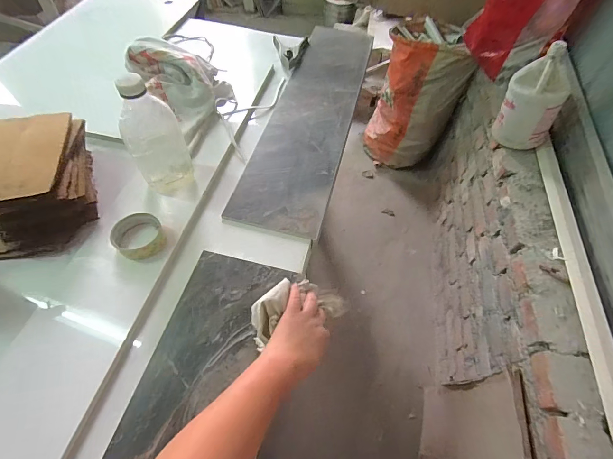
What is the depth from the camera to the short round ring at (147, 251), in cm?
59.2
